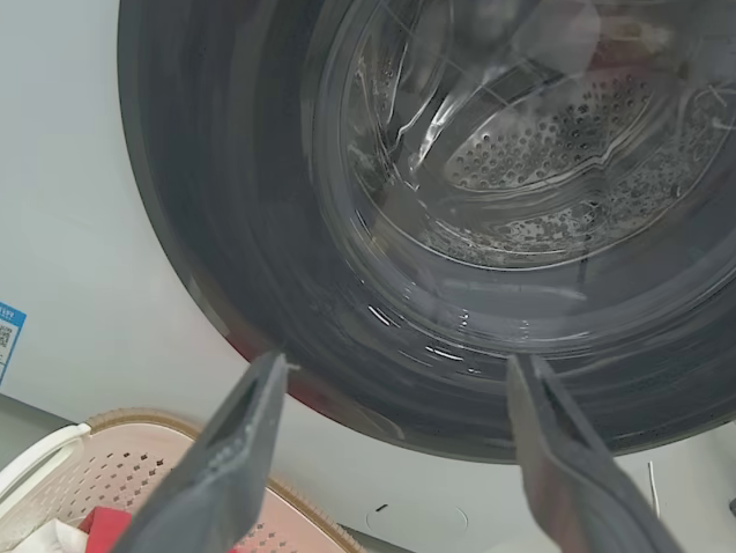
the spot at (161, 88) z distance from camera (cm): 29.3
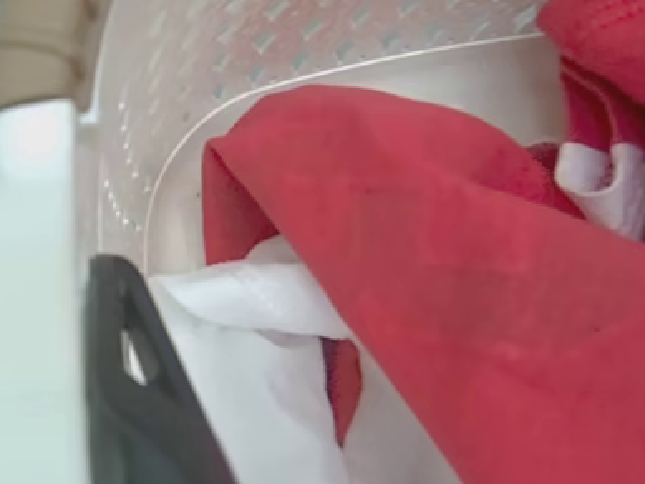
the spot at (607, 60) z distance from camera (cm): 20.3
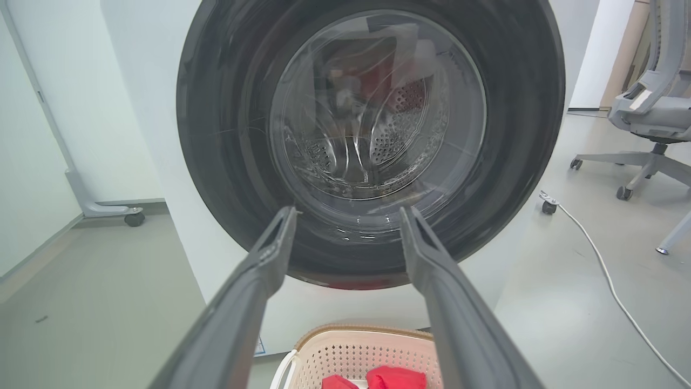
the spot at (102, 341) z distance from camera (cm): 58.3
